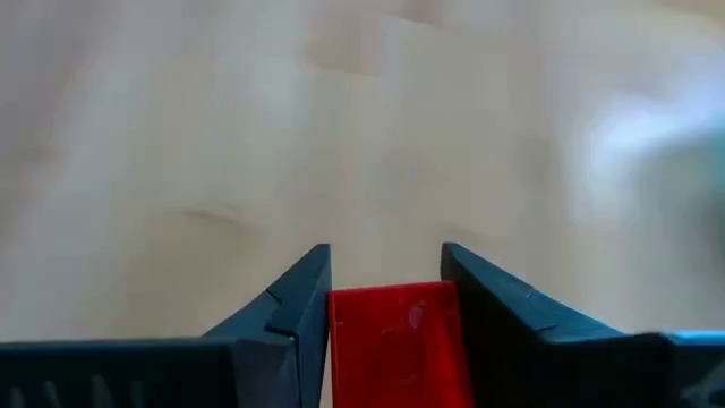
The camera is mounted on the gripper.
the red block located at 393,341 depth estimate: 7.9 centimetres.
the spot at 375,198 depth estimate: 17.7 centimetres.
the spot at 122,161 depth estimate: 15.9 centimetres.
the spot at 198,39 depth estimate: 18.7 centimetres.
the spot at 435,162 depth estimate: 19.1 centimetres.
the spot at 170,200 depth estimate: 15.7 centimetres.
distance between the spot at 122,161 and the spot at 130,333: 7.2 centimetres.
